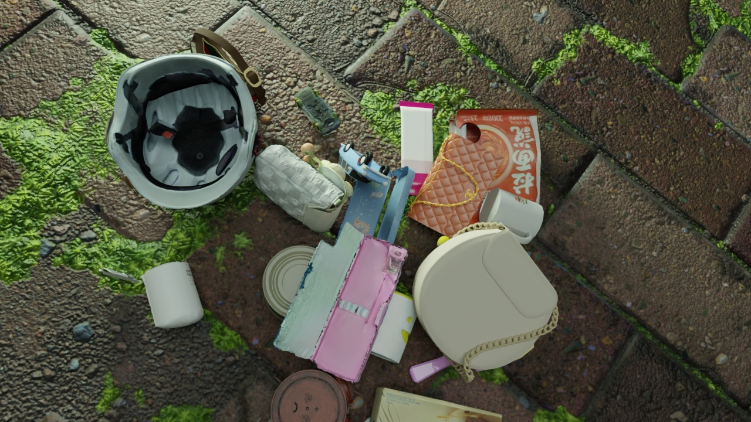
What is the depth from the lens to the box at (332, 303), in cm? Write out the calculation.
Edges: (376, 238), (317, 367)
Actual size across the view: about 22.9 cm
Size in the image = sqrt((376 - 317)^2 + (367 - 238)^2) = 142 px
Focal length: about 540 px
Distance from the camera = focal length * actual size / size in the image = 540 * 22.9 / 142 = 87.1 cm
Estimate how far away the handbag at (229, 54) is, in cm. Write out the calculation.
Edges: (193, 33), (265, 91)
Actual size across the view: about 16.7 cm
Size in the image = sqrt((265 - 193)^2 + (91 - 33)^2) = 92 px
Distance from the camera = focal length * actual size / size in the image = 540 * 16.7 / 92 = 98.0 cm
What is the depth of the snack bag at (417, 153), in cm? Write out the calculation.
Edges: (415, 101), (415, 195)
Actual size across the view: about 18.3 cm
Size in the image = 195 - 101 = 94 px
Distance from the camera = focal length * actual size / size in the image = 540 * 18.3 / 94 = 105.1 cm
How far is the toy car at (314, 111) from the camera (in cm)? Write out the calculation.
Edges: (300, 89), (334, 131)
Actual size across the view: about 10.3 cm
Size in the image = sqrt((334 - 300)^2 + (131 - 89)^2) = 54 px
Distance from the camera = focal length * actual size / size in the image = 540 * 10.3 / 54 = 103.0 cm
